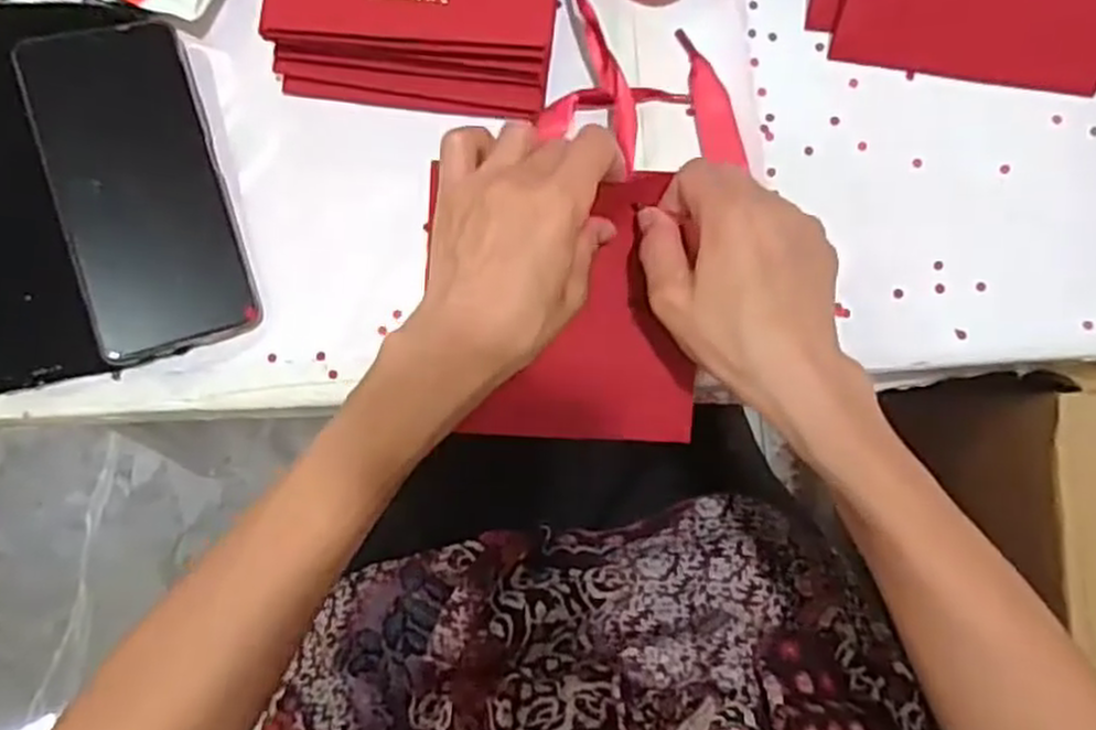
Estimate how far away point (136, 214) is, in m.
0.428
